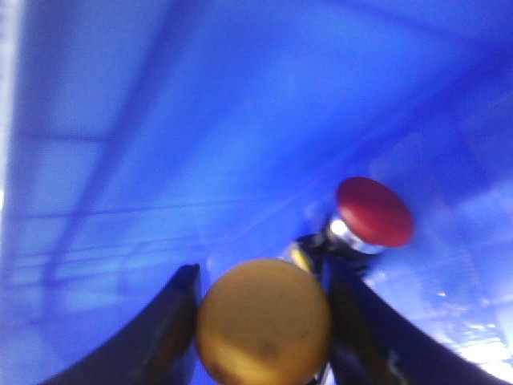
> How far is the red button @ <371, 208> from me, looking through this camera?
17.0 cm
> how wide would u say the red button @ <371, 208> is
3.7 cm
